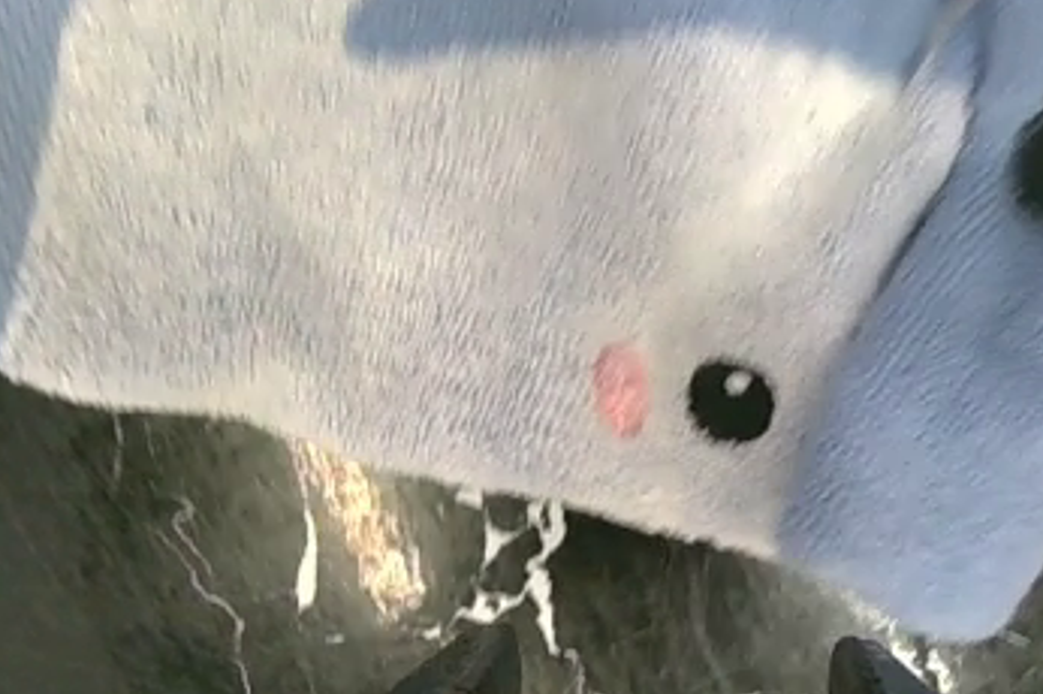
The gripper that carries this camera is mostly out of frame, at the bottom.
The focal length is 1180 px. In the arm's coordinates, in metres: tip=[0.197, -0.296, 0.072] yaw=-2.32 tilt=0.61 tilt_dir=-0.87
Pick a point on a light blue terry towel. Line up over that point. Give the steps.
Light blue terry towel: pixel (526, 140)
Going straight down, the gripper lands at: (647, 537)
Error right in the picture ≈ -0.020 m
Error up in the picture ≈ 0.067 m
Picture right, in the arm's axes = (cos(yaw), sin(yaw)) = (cos(-2.32), sin(-2.32)) = (-0.681, -0.732)
Picture up, in the arm's axes = (-sin(yaw), cos(yaw)) = (0.732, -0.681)
Move = error right * picture right + error up * picture up = -0.020 * (-0.681, -0.732) + 0.067 * (0.732, -0.681) = (0.063, -0.031) m
Goal = tip + move = (0.197, -0.296) + (0.063, -0.031) = (0.260, -0.327) m
Length of the move = sqrt(0.063^2 + (-0.031)^2) = 0.070 m
Lined up before the move (within 0.02 m)? 0.070 >= 0.02, so no
